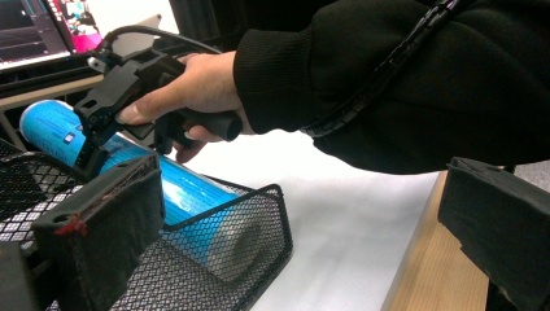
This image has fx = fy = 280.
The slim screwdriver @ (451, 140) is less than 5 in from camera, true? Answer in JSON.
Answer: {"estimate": null}
Quick one: depth of the point at (376, 259) (inches)? Answer in JSON.
Answer: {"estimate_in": 8.7}
